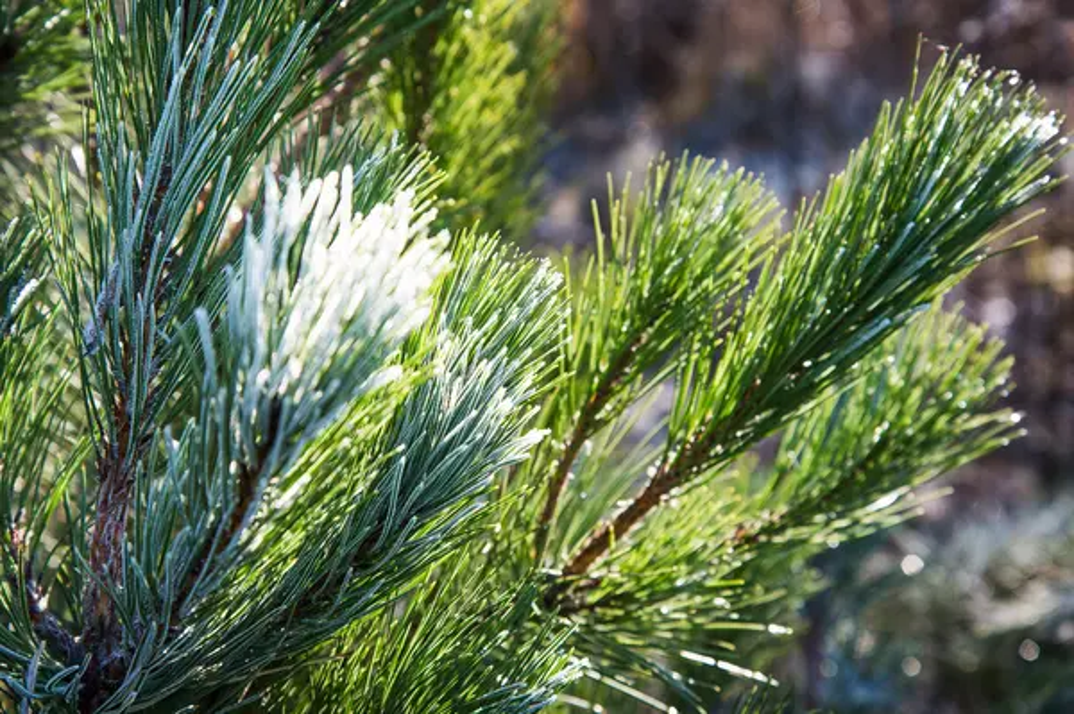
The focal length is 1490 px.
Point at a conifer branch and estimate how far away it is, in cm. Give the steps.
Position in the image: (858, 271)
Opposite edges: (546, 598), (1030, 88)
Span in the image = sqrt((1030 - 546)^2 + (598 - 88)^2) = 703 px
Actual span: about 26.9 cm
Depth = focal length * actual span / span in the image = 1490 * 26.9 / 703 = 57.0 cm
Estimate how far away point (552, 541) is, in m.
0.636
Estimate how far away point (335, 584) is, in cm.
50.2
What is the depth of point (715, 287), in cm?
60.6
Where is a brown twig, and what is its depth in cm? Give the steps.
Position in the image: (580, 439)
Opposite edges: (534, 561), (638, 333)
Span in the image = sqrt((638 - 534)^2 + (561 - 333)^2) = 251 px
Actual span: about 10.4 cm
Depth = focal length * actual span / span in the image = 1490 * 10.4 / 251 = 61.7 cm
